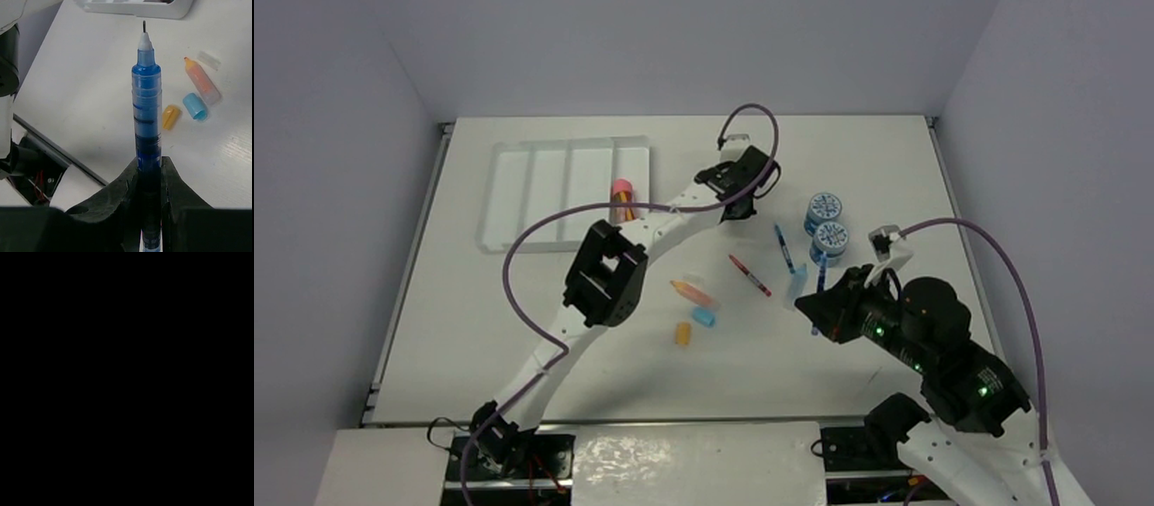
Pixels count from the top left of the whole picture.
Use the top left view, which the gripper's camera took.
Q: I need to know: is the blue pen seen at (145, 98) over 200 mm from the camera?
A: no
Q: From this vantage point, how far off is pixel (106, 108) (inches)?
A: about 21.2 in
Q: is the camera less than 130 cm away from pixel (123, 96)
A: yes
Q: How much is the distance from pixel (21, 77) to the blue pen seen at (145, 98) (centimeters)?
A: about 81.0 cm
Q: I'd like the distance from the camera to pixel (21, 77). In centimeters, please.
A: about 81.9 cm
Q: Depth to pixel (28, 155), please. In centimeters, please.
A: about 57.8 cm
